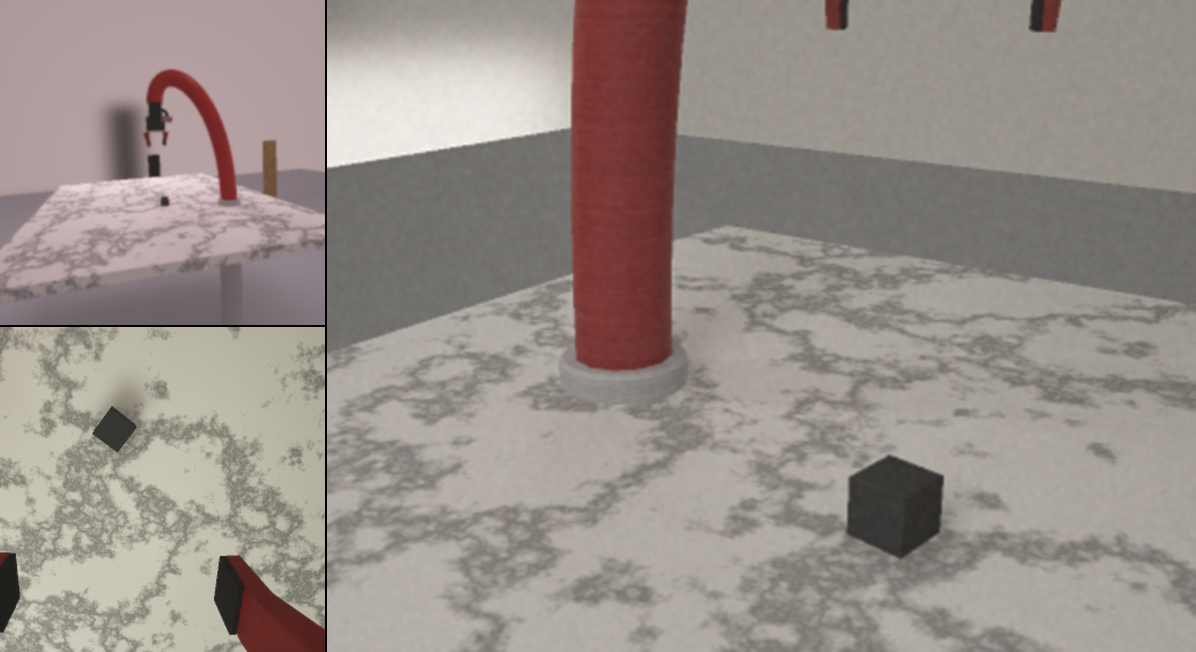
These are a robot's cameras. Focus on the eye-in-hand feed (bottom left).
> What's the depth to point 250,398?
Somewhere near 34.6 cm.
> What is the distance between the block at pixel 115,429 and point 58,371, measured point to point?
Looks like 9.3 cm.
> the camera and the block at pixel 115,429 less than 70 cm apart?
yes
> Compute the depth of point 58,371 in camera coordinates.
Looks like 30.4 cm.
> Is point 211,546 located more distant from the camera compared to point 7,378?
yes
